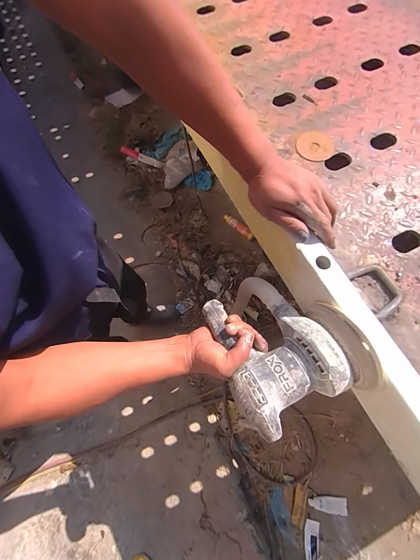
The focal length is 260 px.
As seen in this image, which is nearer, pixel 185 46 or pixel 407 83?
pixel 185 46

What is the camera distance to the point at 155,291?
145.5 centimetres

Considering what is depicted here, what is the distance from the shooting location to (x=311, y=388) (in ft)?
1.184

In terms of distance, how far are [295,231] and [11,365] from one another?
423mm

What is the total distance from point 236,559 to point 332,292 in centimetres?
108.8

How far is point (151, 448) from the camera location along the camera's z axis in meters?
1.100

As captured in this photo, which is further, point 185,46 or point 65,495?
point 65,495

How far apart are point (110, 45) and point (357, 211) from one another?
17.55 inches

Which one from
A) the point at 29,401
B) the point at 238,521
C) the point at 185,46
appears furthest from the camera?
the point at 238,521

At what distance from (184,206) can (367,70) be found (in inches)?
51.47

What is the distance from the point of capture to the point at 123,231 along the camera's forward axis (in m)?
1.666

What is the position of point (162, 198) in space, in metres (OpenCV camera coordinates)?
(-0.328, -0.562, 1.775)

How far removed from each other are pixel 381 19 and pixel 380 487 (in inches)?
63.15

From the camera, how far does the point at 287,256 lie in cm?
43.2

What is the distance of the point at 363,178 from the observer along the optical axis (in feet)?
1.607

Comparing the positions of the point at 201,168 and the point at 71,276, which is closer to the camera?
the point at 71,276

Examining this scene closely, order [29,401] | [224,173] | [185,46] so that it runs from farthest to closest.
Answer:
[224,173]
[29,401]
[185,46]

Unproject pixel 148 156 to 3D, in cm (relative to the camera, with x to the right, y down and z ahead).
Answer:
(-46.2, -93.2, 193.3)

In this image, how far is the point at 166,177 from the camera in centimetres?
183.8

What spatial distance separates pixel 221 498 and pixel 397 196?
1158 millimetres

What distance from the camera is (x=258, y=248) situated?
1.624 m

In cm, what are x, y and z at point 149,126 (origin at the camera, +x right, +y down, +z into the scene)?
(-48.8, -123.6, 206.5)

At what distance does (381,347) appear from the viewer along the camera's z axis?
0.338 metres
